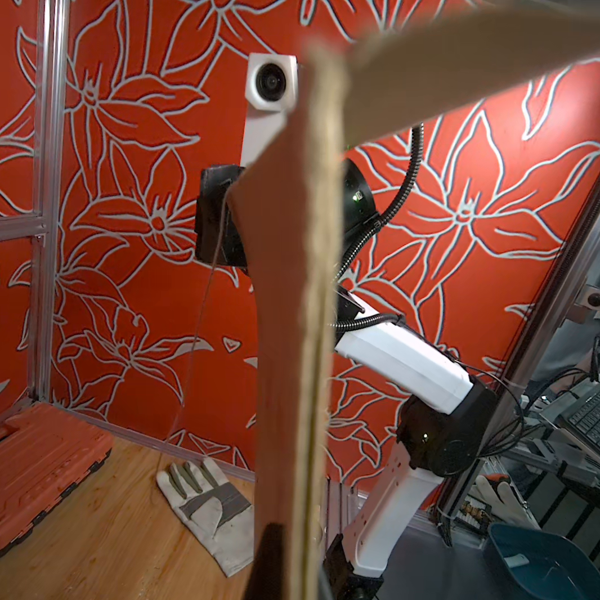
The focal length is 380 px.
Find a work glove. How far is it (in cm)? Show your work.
Location: (210, 505)
Edge pixels: (189, 529), (237, 490)
Span in the image = sqrt((237 - 189)^2 + (529 - 490)^2) = 62 px
Actual span: about 12.2 cm
Distance from the camera = focal length * actual span / span in the image = 380 * 12.2 / 62 = 74.8 cm
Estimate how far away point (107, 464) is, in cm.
78.4
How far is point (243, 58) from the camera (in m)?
0.671
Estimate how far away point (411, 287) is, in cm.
75.7
